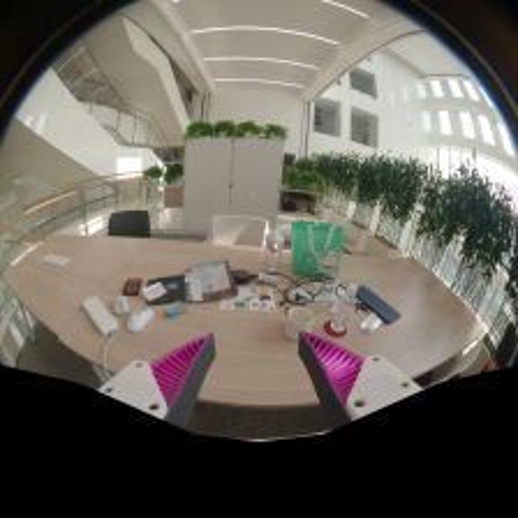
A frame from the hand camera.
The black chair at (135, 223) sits 1531 mm from the camera.
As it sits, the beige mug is 76 mm tall.
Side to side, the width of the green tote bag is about 236 mm.
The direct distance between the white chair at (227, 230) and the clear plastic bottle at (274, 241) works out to 542 mm.
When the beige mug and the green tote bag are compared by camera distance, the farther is the green tote bag.
